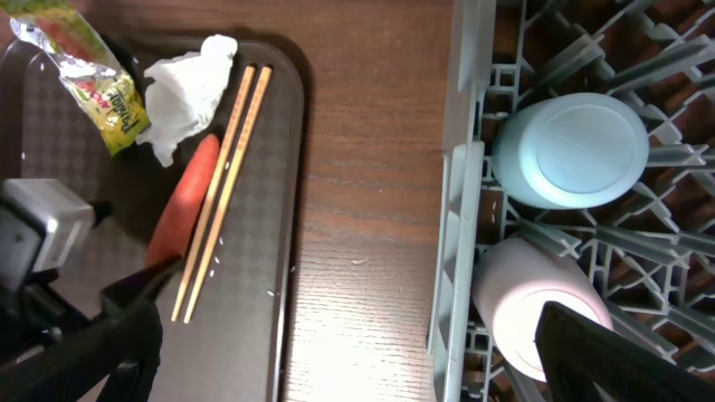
1. Someone told to hand over the left one of the light blue cup at (570, 155) and the carrot at (174, 227), as seen in this photo, gives the light blue cup at (570, 155). Was that wrong?
yes
2. To guide a person at the camera from the light blue cup at (570, 155) to the carrot at (174, 227), do I say go left or right?
left
3. If they were matching objects, which would take up more pixels in this wrist-camera shot, the carrot at (174, 227) or the light blue cup at (570, 155)?
the light blue cup
